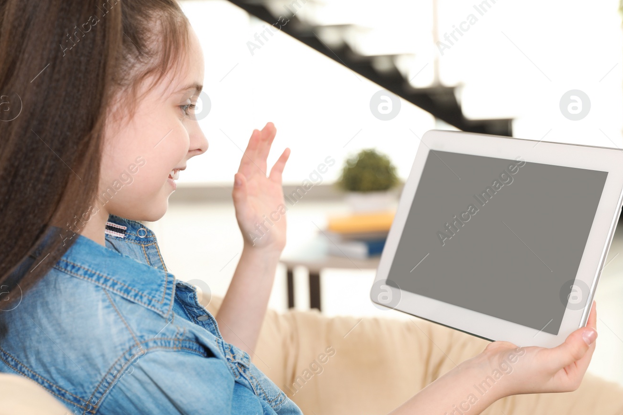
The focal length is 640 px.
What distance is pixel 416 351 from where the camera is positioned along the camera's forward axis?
1.39 meters

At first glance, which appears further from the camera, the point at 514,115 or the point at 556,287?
the point at 514,115

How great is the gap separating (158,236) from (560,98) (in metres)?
3.04

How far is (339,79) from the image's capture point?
537 centimetres

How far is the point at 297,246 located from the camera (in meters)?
2.16

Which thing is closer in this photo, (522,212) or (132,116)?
(132,116)

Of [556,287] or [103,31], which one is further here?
[556,287]

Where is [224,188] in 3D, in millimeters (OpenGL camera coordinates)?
(-834, 186, -6041)

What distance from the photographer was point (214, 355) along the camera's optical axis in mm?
786

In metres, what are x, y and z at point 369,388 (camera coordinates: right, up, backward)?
(0.12, -0.38, -1.36)

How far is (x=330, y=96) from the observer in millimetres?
5400

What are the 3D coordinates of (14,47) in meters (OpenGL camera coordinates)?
(-0.33, 0.18, -0.70)

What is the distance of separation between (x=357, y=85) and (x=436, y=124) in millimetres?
830

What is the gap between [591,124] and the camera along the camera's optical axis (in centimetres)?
441

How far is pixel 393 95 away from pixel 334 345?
3567 millimetres

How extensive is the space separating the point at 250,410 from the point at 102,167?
349 mm

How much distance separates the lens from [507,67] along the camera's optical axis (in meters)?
4.80

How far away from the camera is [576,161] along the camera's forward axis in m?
0.90

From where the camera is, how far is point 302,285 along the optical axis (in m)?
4.19

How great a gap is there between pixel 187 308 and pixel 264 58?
15.1 feet

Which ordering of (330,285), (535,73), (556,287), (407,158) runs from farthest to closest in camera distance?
1. (407,158)
2. (535,73)
3. (330,285)
4. (556,287)

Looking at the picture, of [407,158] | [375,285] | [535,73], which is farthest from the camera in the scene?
[407,158]

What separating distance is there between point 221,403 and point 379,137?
4797 mm
